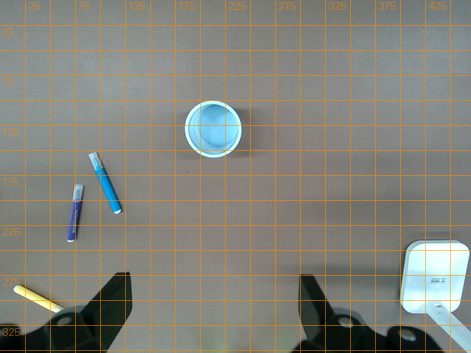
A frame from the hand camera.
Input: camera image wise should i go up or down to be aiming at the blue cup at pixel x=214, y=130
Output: Up
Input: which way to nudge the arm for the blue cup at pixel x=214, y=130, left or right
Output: Left
